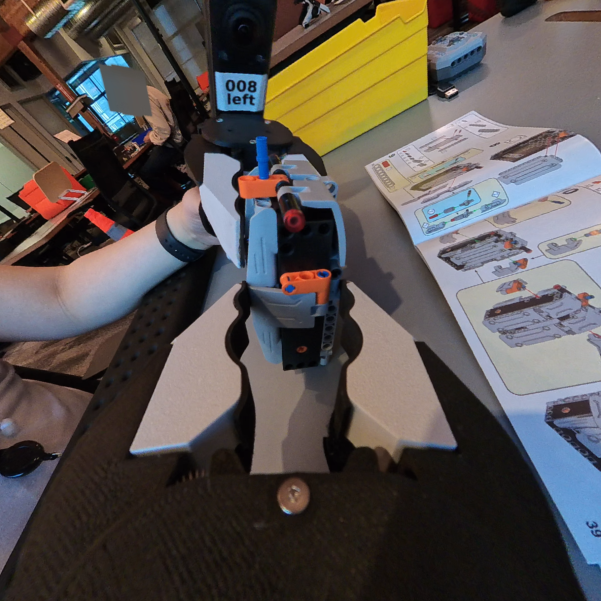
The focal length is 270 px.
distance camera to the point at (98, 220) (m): 1.3
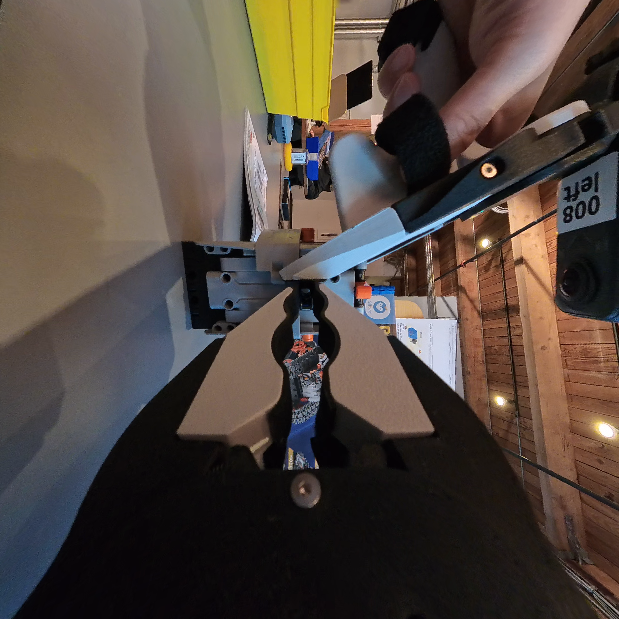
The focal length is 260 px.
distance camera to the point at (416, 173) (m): 0.1
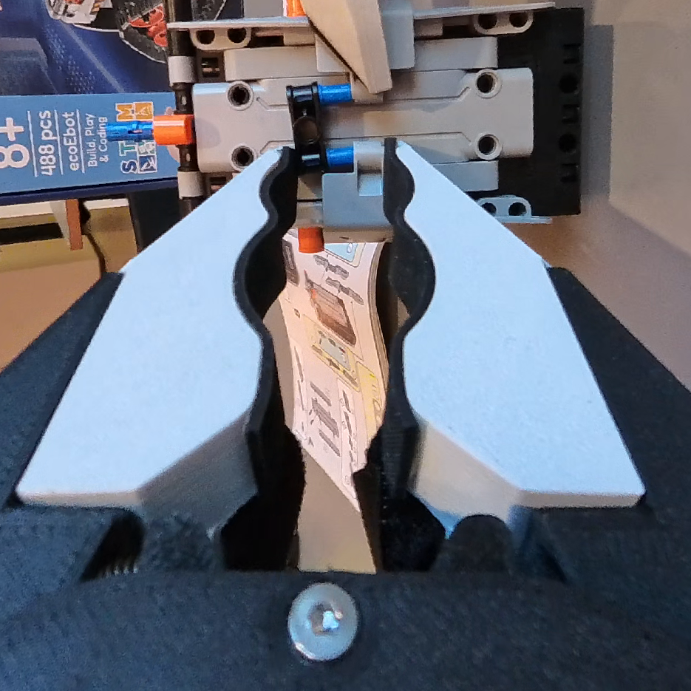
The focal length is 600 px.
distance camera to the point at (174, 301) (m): 0.1
